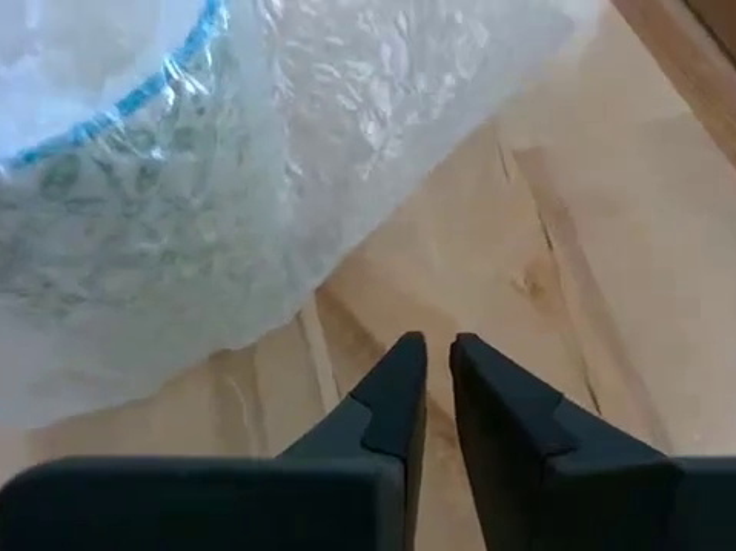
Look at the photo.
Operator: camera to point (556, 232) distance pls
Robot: 0.179 meters
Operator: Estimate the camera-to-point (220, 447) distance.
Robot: 0.145 meters
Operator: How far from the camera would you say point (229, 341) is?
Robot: 0.154 meters
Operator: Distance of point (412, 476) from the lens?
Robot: 0.069 meters
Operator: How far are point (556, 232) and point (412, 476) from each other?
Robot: 0.134 meters
